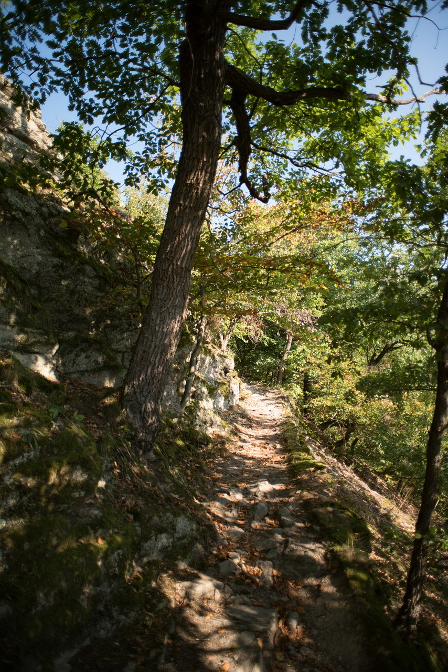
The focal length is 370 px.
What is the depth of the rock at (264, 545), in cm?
463.7
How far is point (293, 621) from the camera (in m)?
3.499
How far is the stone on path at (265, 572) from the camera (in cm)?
410.2
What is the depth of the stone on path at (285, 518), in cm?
516.8
